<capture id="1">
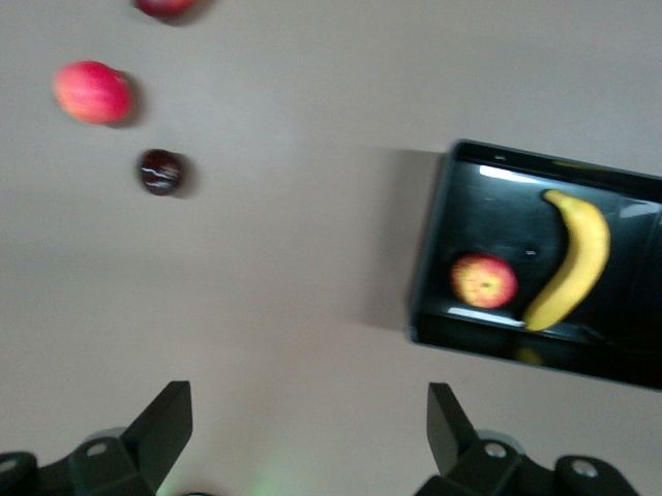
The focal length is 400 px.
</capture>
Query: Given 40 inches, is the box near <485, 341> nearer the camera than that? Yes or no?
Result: yes
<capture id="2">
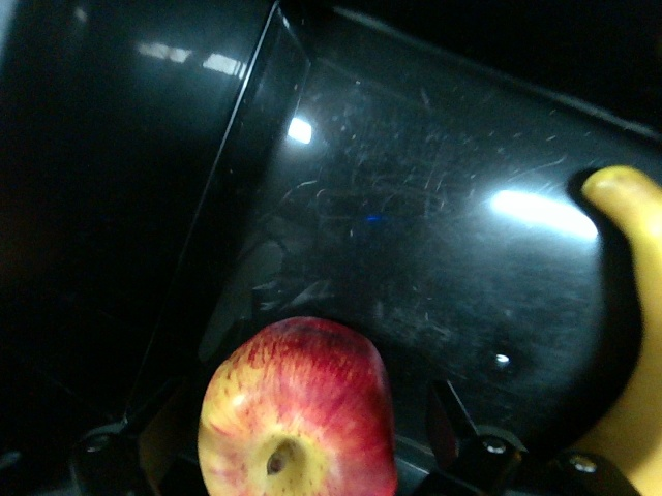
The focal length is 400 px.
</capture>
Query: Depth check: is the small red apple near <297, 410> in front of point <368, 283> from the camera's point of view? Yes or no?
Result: yes
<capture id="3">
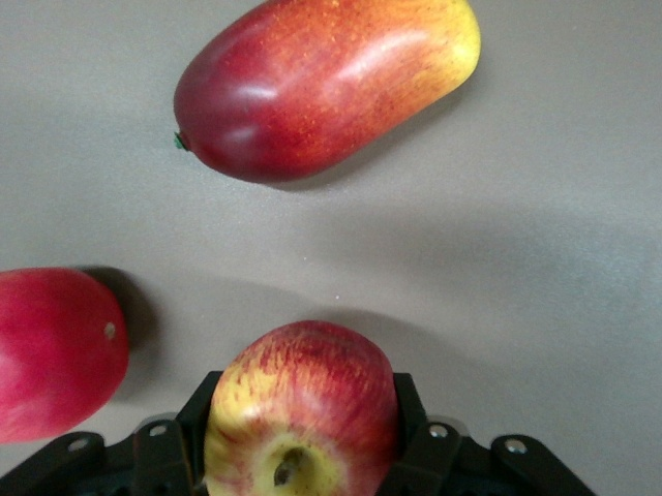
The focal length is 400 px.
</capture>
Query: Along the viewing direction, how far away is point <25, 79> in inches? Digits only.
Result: 8.0
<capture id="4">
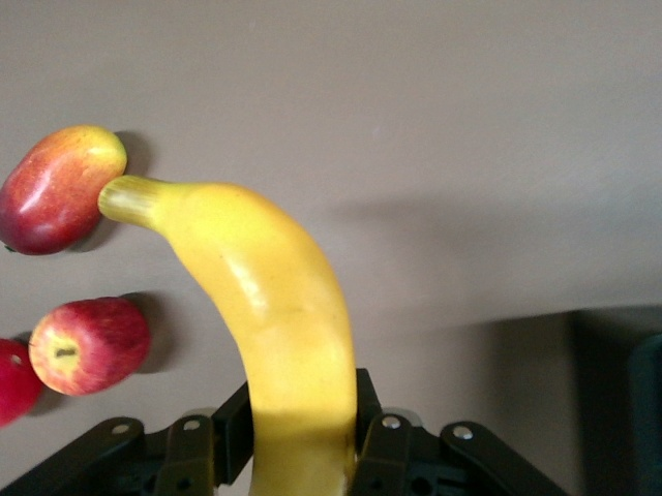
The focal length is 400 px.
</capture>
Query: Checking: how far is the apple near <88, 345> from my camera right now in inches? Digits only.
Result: 10.7
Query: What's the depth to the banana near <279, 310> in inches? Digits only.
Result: 4.6
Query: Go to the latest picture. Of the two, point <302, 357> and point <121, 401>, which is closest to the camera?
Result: point <302, 357>
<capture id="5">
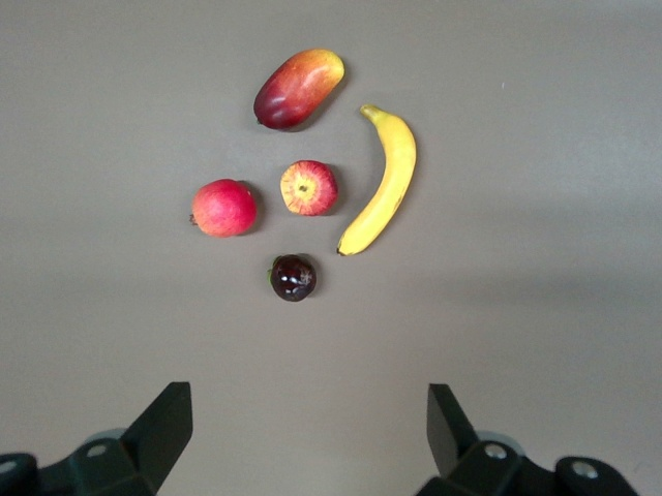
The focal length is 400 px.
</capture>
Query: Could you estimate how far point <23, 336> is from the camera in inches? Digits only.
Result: 25.4
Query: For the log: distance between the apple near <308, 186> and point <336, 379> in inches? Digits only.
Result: 11.1
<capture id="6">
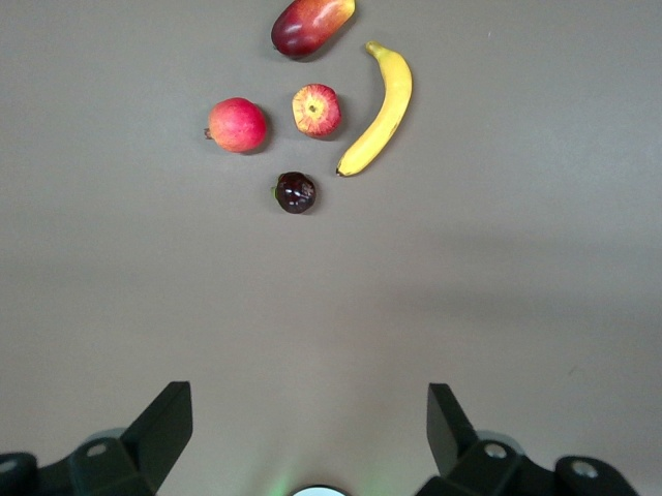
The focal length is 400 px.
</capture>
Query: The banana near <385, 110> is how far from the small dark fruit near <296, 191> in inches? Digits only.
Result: 6.6
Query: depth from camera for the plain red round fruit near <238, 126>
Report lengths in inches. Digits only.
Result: 21.6
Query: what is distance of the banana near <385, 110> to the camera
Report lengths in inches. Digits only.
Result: 22.0
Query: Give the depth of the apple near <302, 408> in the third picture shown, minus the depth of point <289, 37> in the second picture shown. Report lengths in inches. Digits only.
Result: -2.1
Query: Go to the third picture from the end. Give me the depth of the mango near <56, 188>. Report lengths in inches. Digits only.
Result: 11.3
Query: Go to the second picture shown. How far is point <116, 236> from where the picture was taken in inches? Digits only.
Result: 7.1
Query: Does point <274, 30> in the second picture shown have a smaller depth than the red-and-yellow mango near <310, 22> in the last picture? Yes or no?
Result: yes
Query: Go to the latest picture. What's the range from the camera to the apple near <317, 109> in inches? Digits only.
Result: 21.1
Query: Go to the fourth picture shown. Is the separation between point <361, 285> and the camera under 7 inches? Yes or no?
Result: no
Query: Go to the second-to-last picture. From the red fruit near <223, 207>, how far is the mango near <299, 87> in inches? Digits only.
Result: 6.7
